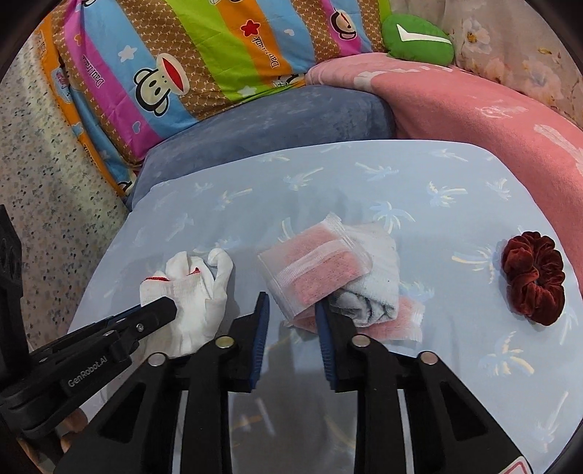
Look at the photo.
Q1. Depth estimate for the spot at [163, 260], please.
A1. 23.9cm.

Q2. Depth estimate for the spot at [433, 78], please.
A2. 39.5cm.

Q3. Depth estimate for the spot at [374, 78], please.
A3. 46.9cm.

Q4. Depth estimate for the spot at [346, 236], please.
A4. 12.0cm.

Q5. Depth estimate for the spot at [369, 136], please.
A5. 53.7cm.

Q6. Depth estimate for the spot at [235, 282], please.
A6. 19.0cm.

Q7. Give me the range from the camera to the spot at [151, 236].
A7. 28.4cm.

